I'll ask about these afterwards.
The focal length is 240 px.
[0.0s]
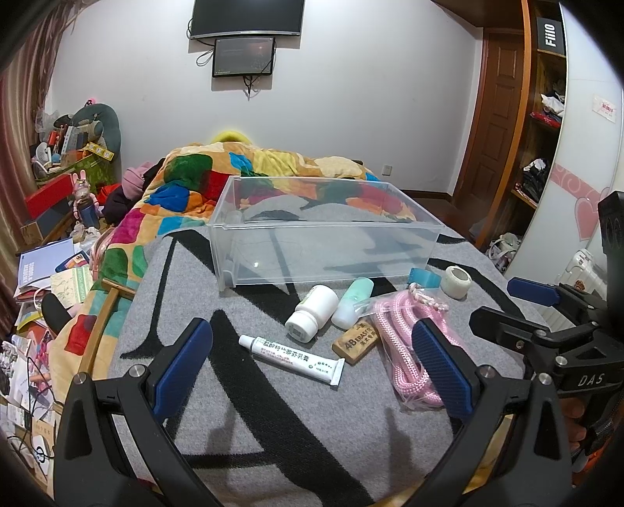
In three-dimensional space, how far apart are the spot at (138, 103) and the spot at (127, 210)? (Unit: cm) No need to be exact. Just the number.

106

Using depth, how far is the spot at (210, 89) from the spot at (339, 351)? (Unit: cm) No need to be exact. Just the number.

174

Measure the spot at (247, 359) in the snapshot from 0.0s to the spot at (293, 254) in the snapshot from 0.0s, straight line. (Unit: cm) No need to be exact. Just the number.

11

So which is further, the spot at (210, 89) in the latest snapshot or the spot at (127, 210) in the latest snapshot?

spot at (210, 89) in the latest snapshot

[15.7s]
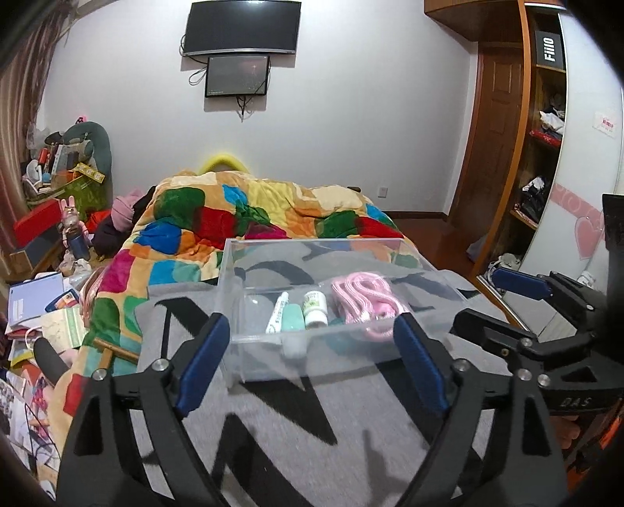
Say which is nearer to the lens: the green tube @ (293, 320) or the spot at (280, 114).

green tube @ (293, 320)

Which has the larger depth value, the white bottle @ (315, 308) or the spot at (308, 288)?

spot at (308, 288)

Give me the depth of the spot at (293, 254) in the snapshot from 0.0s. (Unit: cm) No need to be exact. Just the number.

23

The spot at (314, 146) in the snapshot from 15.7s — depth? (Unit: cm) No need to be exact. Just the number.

164

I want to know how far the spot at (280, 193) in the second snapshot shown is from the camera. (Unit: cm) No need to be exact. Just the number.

85

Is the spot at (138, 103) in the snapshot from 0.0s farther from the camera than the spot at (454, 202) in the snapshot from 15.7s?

No.

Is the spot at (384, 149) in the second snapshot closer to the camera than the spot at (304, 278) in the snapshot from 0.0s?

No.

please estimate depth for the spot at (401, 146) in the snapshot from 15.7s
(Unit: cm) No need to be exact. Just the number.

181

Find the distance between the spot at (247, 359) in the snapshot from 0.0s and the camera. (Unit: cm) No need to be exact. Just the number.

17

